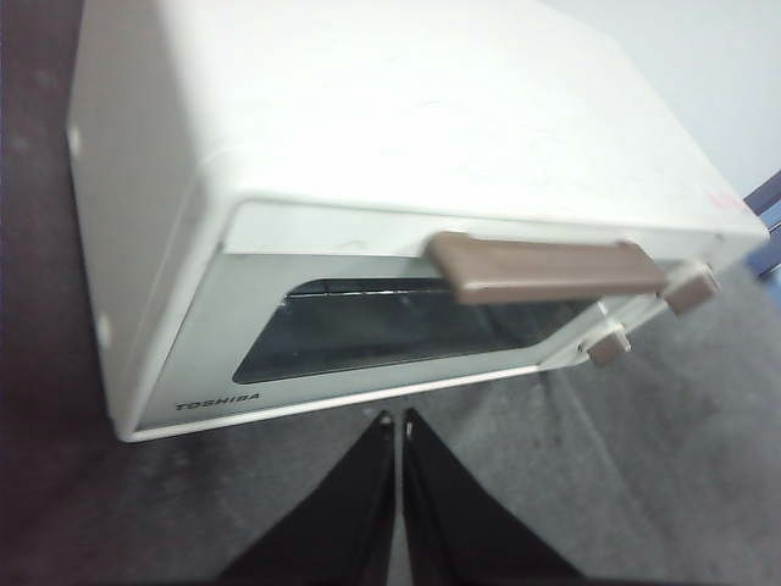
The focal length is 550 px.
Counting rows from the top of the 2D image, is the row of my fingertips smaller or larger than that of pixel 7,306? The row number is larger for the fingertips.
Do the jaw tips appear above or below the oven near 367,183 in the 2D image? The jaw tips appear below the oven near 367,183 in the 2D image.
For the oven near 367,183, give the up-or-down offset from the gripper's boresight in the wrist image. Just 4.3 cm up.
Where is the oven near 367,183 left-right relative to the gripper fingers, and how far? For the oven near 367,183: 1.0 cm left.
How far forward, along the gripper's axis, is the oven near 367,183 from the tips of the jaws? That'd be 5.8 cm.
